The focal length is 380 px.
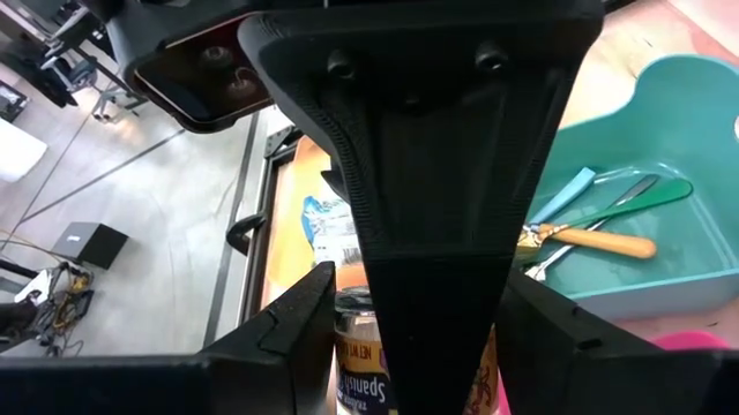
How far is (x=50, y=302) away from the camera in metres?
2.618

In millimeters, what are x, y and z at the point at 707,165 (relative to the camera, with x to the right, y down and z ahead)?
(280, -38, 310)

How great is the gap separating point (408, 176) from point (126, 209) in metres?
3.640

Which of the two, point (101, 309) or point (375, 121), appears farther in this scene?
point (101, 309)

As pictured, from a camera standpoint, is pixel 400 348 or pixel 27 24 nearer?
pixel 400 348

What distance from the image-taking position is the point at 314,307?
2.98 inches

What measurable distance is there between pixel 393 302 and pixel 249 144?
2768mm

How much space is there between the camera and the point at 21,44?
3525mm

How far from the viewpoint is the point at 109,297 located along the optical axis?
2.505 metres

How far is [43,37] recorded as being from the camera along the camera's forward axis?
3.476m

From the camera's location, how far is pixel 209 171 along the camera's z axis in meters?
2.733

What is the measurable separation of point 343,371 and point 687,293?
254mm

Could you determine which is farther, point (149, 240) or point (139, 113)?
point (139, 113)

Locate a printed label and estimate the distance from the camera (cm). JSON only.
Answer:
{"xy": [360, 386], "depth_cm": 8.2}

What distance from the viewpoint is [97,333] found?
7.710 ft

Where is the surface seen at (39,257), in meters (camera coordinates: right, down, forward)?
(-2.735, 0.383, 3.042)

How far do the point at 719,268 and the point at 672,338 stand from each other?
9.3 cm

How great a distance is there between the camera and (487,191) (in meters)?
0.067
